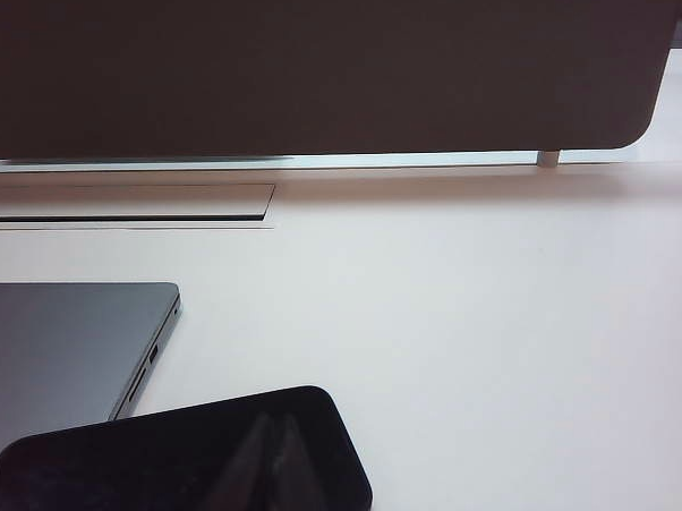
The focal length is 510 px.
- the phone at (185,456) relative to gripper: 61 mm to the left, then 140 mm down, then 95 mm forward.
